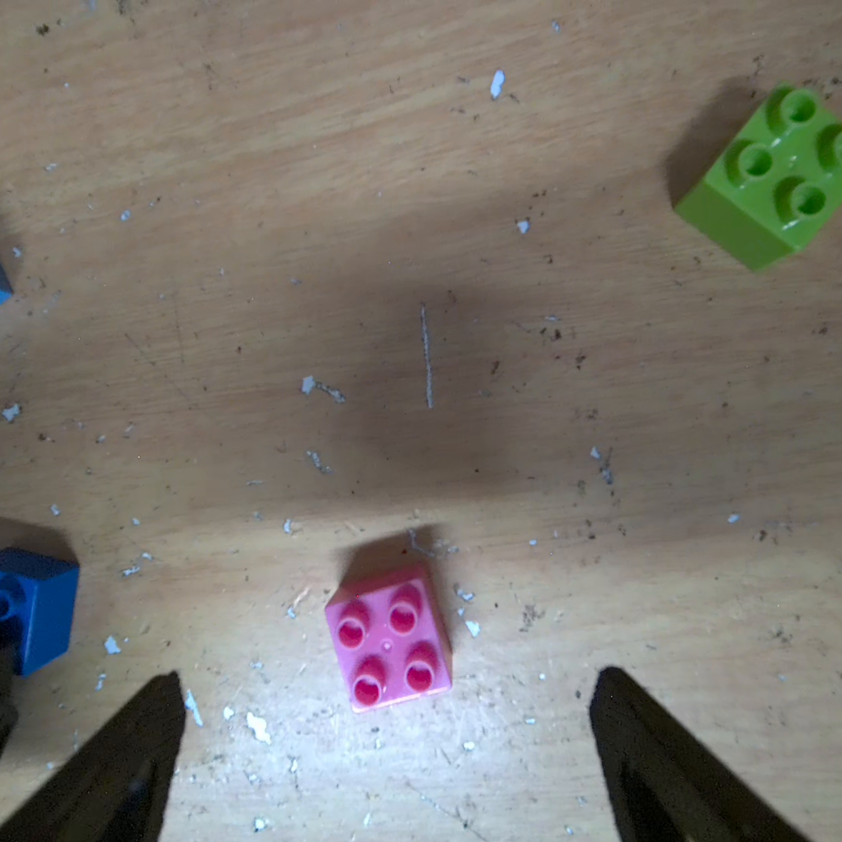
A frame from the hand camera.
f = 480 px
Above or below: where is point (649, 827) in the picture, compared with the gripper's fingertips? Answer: below
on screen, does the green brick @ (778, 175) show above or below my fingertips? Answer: above
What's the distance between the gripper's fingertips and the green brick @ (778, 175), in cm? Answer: 16.1
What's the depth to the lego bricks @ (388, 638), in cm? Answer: 14.2
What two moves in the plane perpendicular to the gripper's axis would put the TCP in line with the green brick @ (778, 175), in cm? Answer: right by 10.8, then up by 8.6
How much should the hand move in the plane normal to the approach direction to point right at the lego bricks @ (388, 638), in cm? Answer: right by 0.4, then down by 2.9
